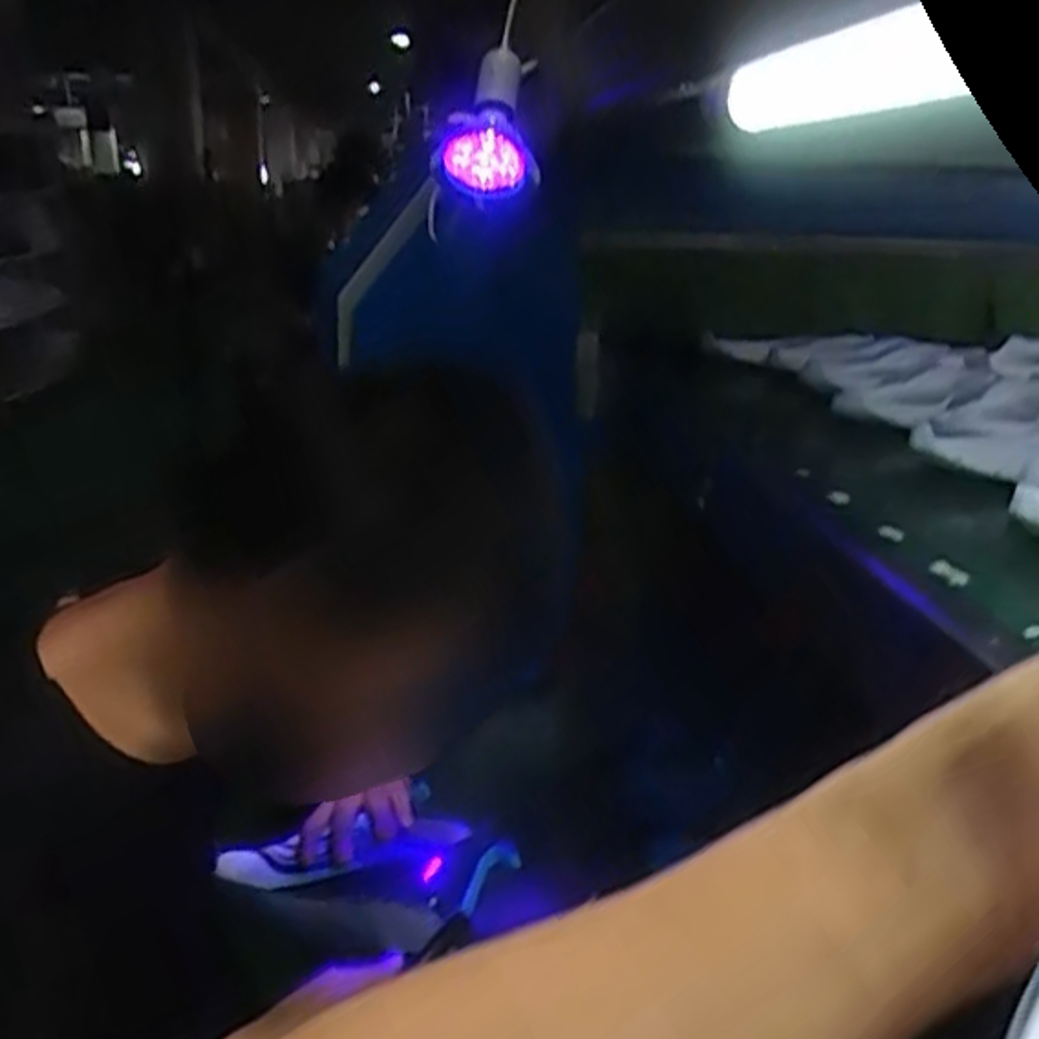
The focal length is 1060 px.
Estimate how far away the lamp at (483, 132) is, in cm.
90.6
